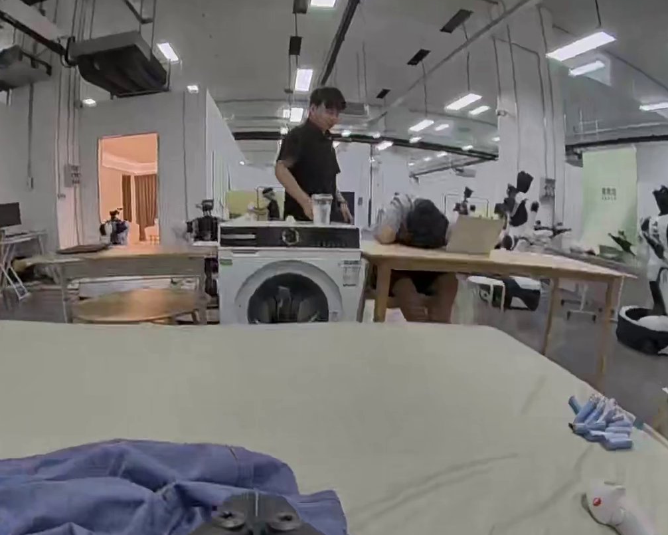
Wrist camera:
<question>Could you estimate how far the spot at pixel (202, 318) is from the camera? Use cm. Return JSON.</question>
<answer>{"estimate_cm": 175}</answer>
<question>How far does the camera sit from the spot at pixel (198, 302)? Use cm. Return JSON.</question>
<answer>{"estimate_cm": 180}</answer>
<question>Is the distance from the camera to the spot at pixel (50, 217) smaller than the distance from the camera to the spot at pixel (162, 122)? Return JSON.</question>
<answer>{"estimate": true}</answer>
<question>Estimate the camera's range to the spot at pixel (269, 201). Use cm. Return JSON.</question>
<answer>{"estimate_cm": 715}</answer>
